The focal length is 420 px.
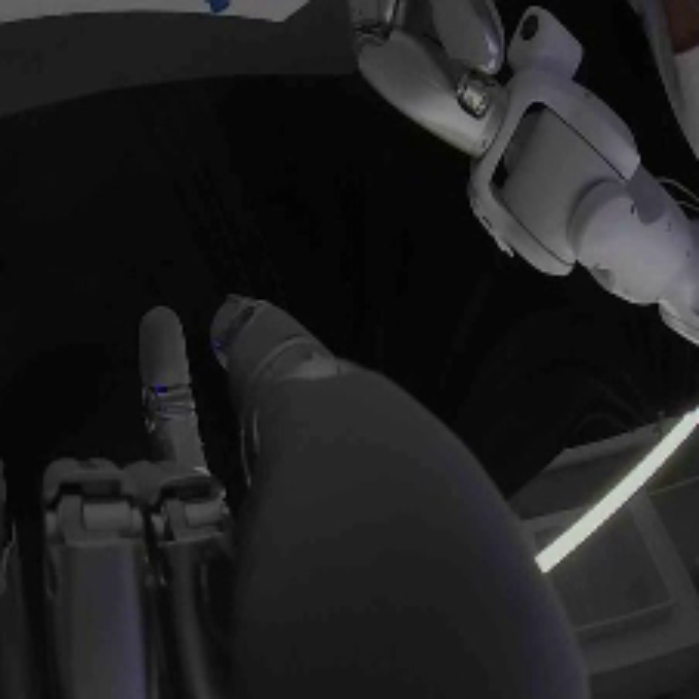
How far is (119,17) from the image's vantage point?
25.7 cm

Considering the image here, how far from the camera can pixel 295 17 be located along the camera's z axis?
44.7 cm

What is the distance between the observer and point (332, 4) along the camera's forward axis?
459 mm

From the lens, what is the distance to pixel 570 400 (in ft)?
4.340

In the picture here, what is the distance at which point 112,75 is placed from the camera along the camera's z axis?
13.47 inches

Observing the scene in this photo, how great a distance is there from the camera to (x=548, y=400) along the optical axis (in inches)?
51.17
